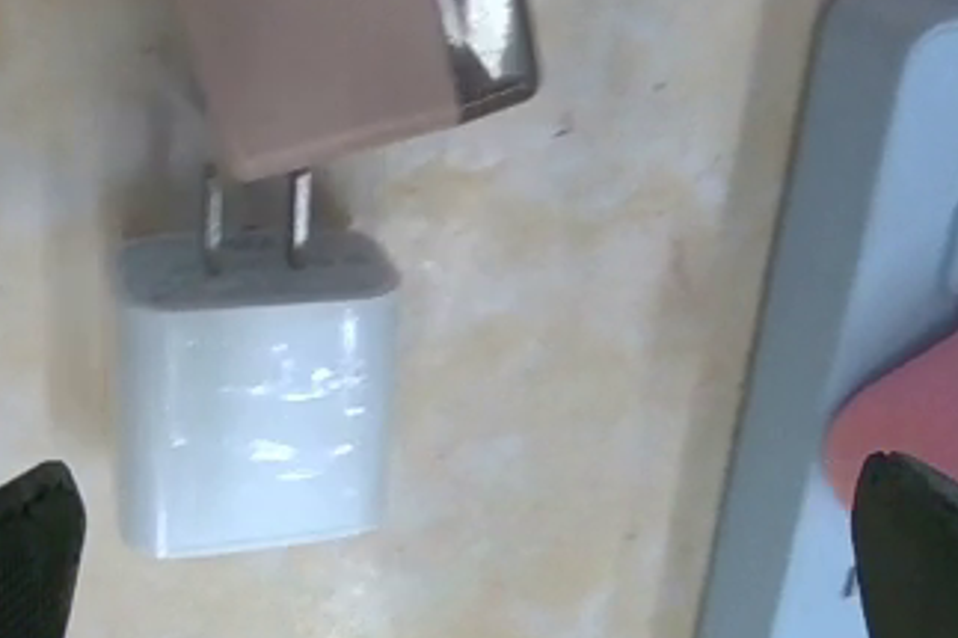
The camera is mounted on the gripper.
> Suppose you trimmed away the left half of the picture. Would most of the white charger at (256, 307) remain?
no
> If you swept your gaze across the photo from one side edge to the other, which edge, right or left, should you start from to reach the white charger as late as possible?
right
